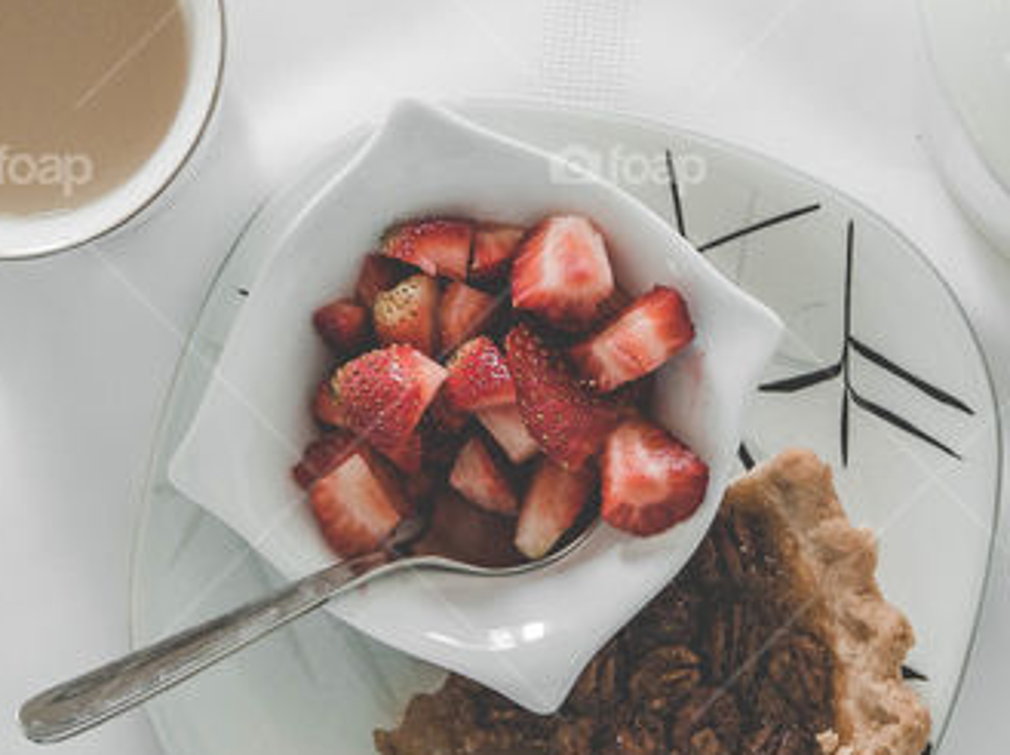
Prompt: How wide does the white square bowl measure?
Response: Around 0.115 metres across.

Prompt: In this picture, how far from the camera is the slice of pecan pie?
Response: The camera is 0.574 metres from the slice of pecan pie.

Prompt: Find the distance between the metal spoon seen at (231, 636) and the slice of pecan pie seen at (713, 679).
Response: Just about 0.110 metres.

